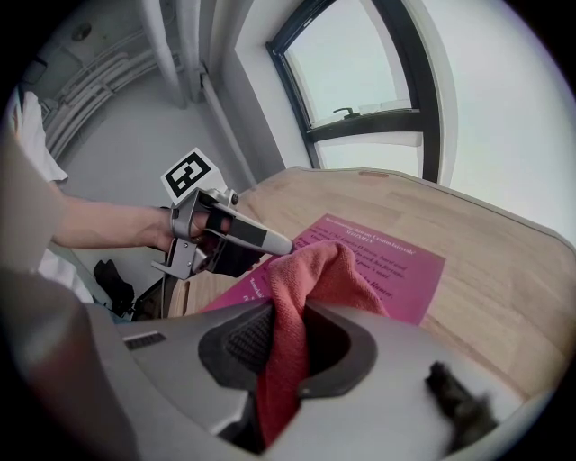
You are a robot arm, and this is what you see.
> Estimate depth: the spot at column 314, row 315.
Approx. 7.9cm.
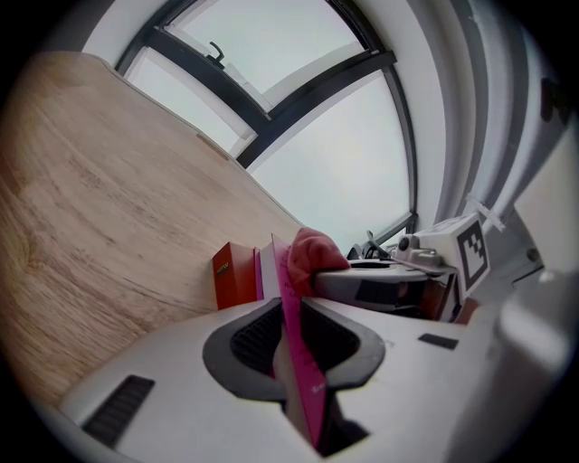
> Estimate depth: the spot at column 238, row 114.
Approx. 52.1cm.
